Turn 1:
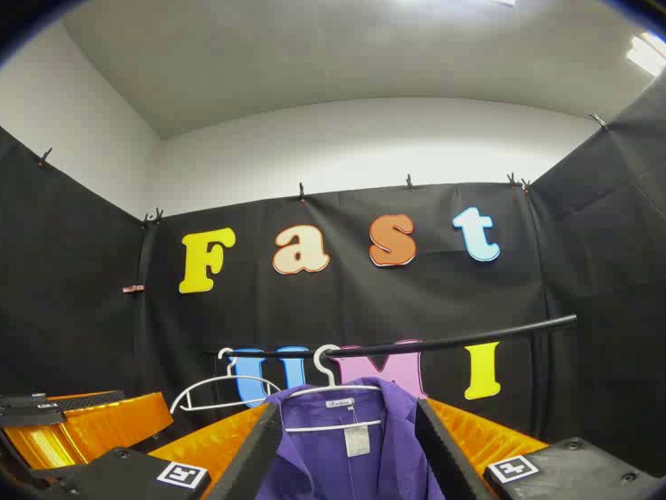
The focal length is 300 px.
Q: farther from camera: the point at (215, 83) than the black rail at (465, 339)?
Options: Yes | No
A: Yes
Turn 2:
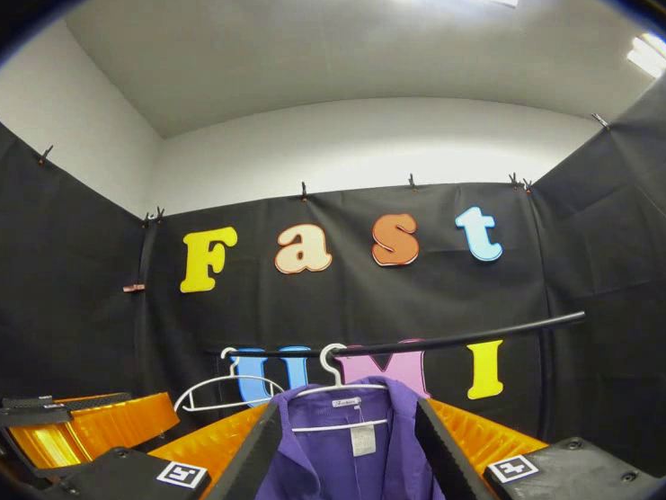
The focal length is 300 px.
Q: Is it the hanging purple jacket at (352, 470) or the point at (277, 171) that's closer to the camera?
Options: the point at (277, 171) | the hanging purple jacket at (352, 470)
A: the hanging purple jacket at (352, 470)
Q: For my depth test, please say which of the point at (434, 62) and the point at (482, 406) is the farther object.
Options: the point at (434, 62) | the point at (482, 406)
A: the point at (434, 62)
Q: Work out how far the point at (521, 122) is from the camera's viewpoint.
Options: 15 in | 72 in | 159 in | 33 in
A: 72 in
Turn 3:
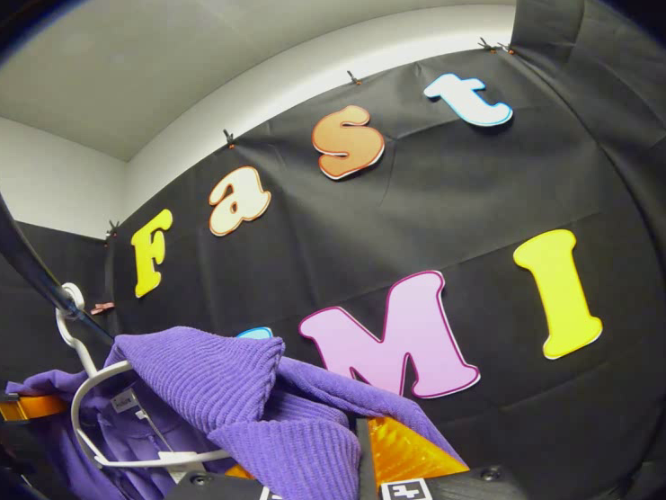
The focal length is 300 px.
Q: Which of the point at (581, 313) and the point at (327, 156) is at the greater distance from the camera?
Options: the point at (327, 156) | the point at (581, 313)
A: the point at (327, 156)
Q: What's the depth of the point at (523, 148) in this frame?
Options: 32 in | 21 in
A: 21 in
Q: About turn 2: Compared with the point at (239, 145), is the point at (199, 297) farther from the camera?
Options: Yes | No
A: No
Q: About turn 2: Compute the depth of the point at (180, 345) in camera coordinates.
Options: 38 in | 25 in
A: 38 in
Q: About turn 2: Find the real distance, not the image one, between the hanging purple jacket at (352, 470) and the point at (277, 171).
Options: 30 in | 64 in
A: 64 in
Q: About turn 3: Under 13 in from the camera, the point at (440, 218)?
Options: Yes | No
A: No
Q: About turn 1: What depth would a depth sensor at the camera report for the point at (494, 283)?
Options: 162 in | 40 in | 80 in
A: 40 in
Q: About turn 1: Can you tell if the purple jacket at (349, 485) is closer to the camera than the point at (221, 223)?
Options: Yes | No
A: Yes
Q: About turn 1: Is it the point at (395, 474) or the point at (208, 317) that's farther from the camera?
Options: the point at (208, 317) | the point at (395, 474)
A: the point at (208, 317)
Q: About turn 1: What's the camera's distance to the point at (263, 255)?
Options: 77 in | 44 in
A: 44 in
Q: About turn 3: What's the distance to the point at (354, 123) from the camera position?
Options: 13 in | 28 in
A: 28 in
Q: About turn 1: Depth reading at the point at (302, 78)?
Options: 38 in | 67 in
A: 67 in
